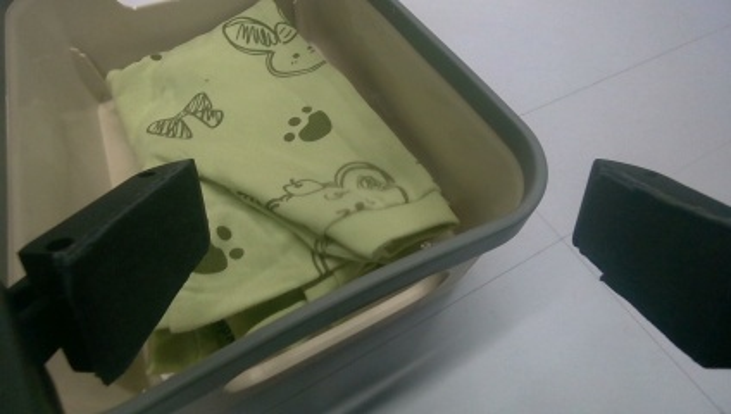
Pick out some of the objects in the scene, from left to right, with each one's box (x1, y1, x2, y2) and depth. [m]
1. beige plastic basket: [5, 0, 547, 412], 0.209 m
2. green printed cloth: [107, 0, 457, 347], 0.193 m

